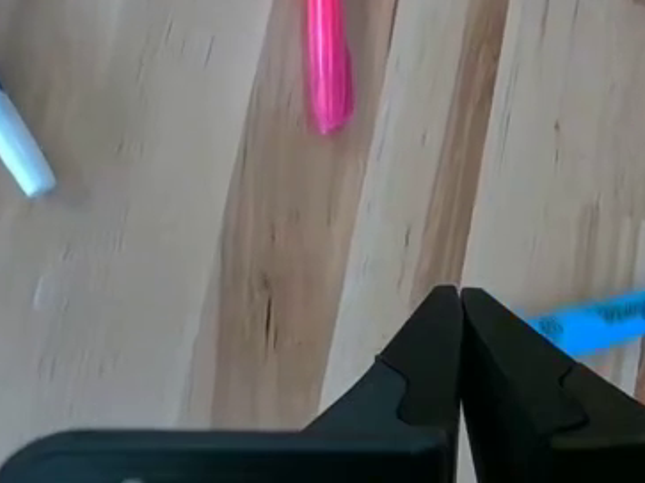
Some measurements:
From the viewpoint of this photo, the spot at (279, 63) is twenty centimetres away.
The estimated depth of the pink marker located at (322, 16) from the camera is nineteen centimetres.
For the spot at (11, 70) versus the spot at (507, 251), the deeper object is the spot at (507, 251).
